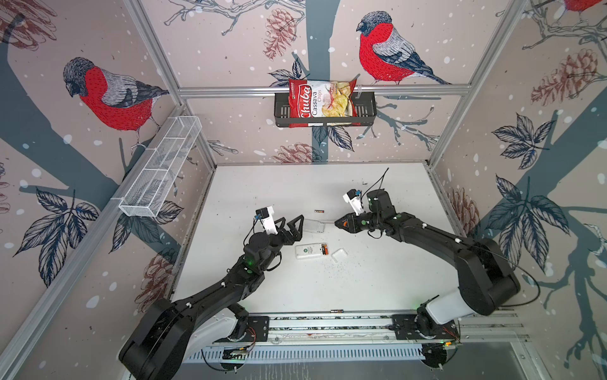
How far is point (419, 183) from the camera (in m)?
1.150
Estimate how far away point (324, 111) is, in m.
0.895
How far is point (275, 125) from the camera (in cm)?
93.5
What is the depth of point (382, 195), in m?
0.698
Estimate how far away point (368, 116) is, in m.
0.951
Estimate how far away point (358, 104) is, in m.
0.965
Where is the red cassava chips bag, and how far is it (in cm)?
(307, 98), 88.4 cm
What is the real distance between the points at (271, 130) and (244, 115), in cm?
14.2
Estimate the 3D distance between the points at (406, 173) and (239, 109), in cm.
88.1
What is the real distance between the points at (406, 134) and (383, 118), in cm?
16.0
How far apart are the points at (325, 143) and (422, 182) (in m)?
0.530
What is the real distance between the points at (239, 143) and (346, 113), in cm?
58.5
